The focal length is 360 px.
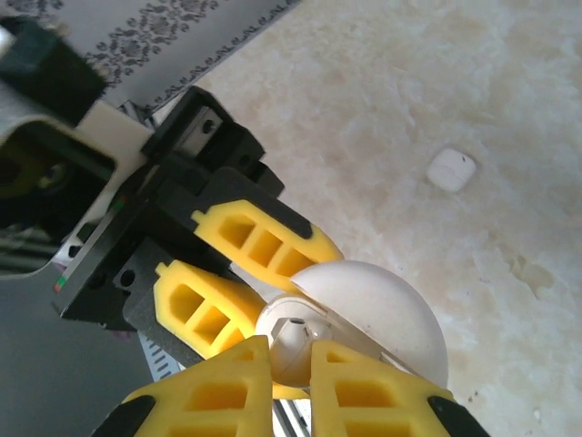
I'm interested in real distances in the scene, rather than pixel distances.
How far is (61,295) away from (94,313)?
0.043ft

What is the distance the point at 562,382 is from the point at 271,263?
35.8cm

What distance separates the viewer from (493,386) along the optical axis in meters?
0.342

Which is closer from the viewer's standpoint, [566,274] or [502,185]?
[566,274]

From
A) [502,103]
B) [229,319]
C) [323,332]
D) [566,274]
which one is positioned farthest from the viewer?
[502,103]

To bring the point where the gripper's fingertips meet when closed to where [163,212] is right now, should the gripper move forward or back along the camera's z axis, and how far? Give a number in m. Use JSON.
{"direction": "forward", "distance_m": 0.035}

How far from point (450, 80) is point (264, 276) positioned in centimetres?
44.4

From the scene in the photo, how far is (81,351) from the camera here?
1.651ft

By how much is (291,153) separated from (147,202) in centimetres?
38.3

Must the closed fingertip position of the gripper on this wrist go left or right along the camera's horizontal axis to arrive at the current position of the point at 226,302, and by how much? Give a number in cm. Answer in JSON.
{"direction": "left", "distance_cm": 2.1}

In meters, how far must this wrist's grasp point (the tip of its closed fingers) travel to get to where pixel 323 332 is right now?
0.010

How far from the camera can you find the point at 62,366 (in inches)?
19.71

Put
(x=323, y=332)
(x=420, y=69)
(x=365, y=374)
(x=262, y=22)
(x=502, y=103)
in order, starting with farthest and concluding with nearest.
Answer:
(x=262, y=22) → (x=420, y=69) → (x=502, y=103) → (x=323, y=332) → (x=365, y=374)

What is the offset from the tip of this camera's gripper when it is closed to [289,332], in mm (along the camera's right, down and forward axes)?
(-1, -6, 0)

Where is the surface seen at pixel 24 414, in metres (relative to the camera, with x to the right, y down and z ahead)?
(-0.367, 0.264, 0.487)

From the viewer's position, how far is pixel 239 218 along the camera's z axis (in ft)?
0.394

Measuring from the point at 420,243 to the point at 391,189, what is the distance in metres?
0.074

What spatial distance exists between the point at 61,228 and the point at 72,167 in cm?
2.1

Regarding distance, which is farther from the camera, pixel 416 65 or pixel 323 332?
pixel 416 65

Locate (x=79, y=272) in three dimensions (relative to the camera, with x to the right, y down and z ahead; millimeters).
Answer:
(-74, 18, 125)

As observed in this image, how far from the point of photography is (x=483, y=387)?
34.4 cm

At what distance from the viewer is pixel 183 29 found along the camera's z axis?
0.584 meters

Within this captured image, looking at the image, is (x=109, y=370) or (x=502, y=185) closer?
(x=502, y=185)

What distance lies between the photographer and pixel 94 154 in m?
0.091

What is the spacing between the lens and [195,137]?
14.0cm

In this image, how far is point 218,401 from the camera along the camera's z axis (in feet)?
0.238

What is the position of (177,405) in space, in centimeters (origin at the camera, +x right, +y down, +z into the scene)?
(-2.0, 3.2, 6.1)
